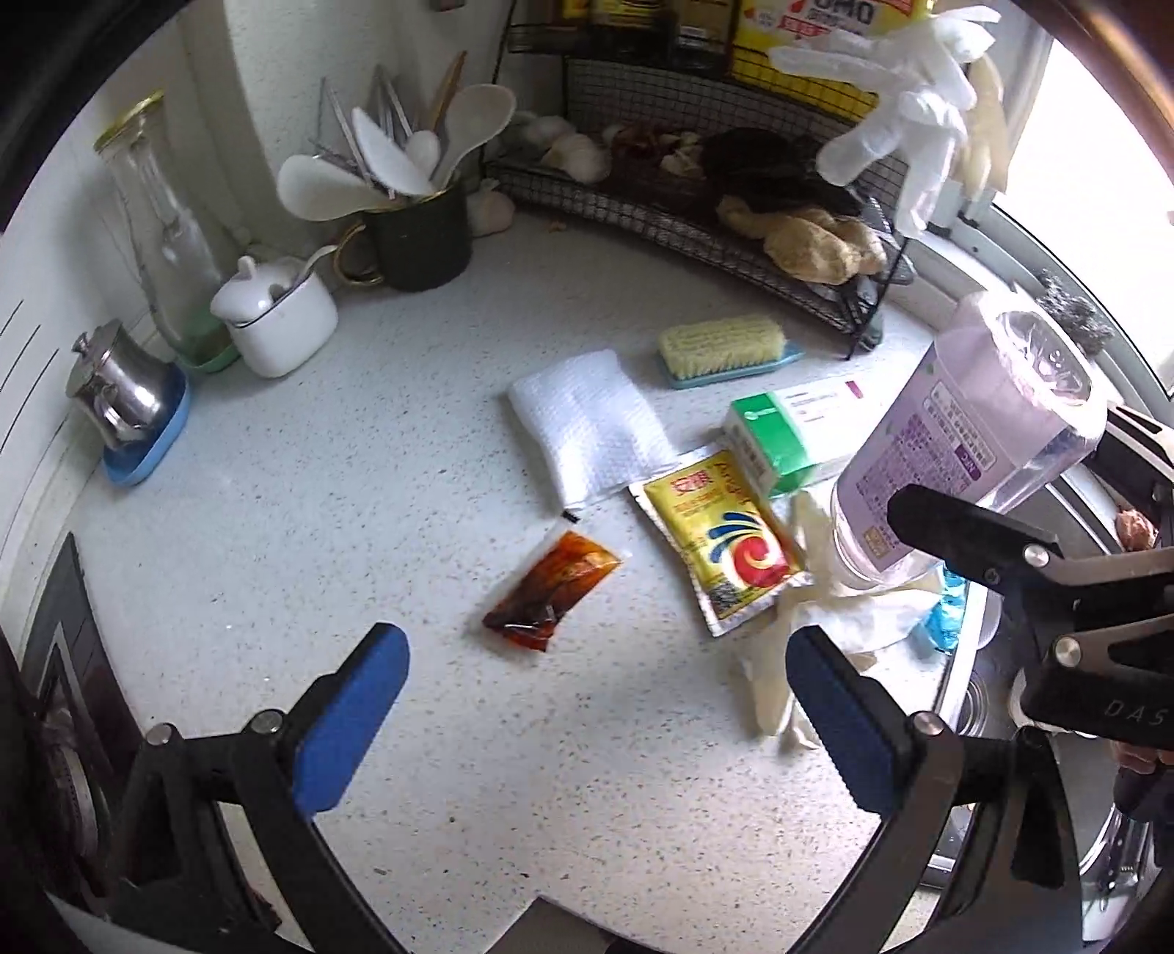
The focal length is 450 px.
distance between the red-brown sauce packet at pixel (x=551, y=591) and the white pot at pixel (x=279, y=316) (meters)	0.271
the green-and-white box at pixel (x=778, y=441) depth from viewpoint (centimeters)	24.1
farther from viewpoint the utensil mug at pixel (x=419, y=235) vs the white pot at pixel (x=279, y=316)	utensil mug
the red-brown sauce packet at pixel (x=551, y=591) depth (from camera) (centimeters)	21.6
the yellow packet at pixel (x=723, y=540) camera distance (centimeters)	23.6
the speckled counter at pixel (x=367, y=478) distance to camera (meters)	0.253
